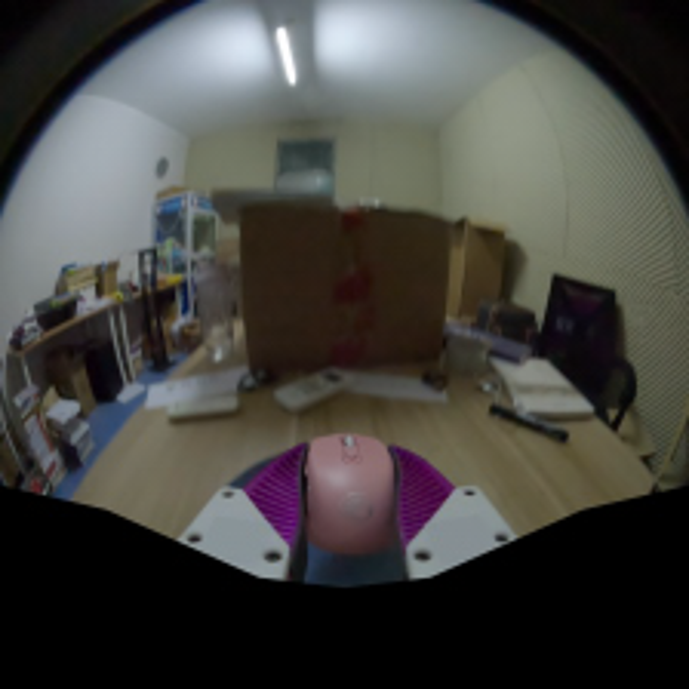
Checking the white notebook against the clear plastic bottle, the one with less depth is the white notebook.
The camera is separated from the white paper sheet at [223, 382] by forty-six centimetres.
